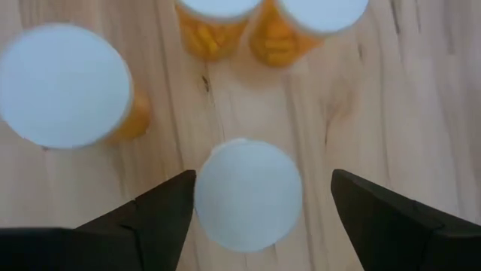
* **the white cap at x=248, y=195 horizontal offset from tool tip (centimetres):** left 0.8
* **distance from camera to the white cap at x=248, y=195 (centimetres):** 9.6
